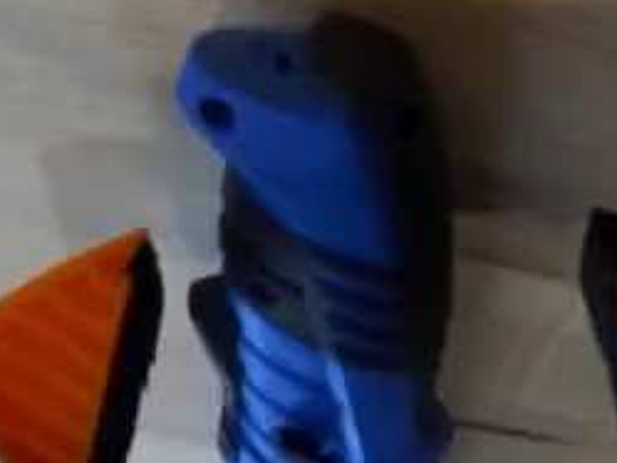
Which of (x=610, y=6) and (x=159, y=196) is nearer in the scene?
(x=610, y=6)

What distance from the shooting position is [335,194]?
0.197m

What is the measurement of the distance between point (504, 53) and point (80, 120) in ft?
0.315

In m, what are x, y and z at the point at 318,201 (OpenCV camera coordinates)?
(0.002, -0.006, 0.198)

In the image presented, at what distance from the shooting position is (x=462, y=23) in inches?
7.57

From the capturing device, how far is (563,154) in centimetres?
21.0

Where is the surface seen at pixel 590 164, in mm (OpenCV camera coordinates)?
(67, -16, 211)

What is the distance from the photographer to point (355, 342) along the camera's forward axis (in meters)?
0.206

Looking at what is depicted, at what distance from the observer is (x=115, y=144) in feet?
0.699

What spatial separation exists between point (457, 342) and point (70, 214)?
0.106 metres

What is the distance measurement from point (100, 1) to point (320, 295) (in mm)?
79

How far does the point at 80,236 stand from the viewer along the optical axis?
228mm

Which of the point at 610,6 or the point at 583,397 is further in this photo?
the point at 583,397

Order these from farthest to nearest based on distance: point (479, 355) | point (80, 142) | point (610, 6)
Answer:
point (479, 355) → point (80, 142) → point (610, 6)

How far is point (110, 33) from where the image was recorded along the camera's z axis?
19.7 centimetres

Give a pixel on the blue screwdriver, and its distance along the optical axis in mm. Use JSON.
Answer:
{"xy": [323, 308], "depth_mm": 204}

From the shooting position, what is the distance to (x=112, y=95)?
20.5cm

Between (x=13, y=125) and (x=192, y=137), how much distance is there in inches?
1.59
